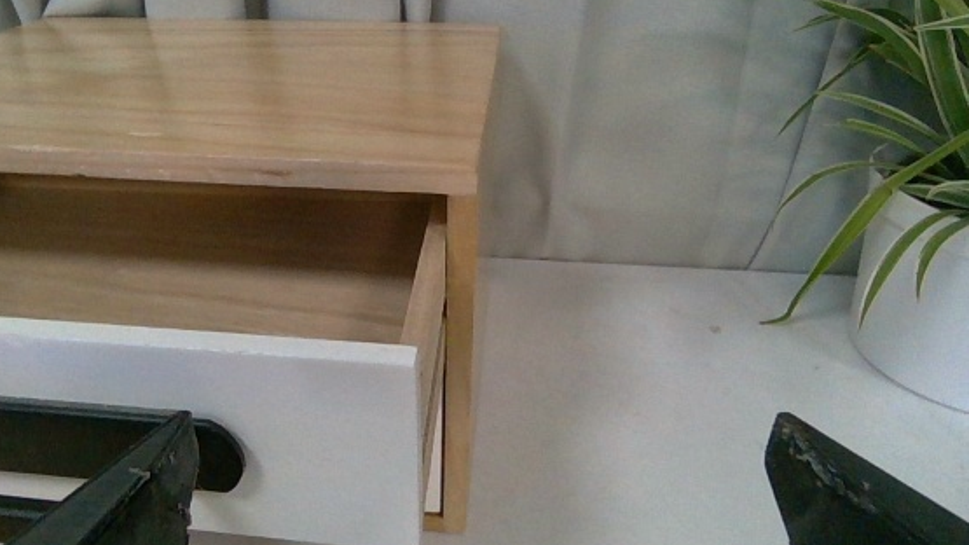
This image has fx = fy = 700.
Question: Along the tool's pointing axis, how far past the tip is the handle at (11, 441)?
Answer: 72 millimeters.

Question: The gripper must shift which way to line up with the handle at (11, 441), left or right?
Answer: Left.

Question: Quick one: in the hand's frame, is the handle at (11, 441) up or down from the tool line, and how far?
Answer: Down 72 millimeters.

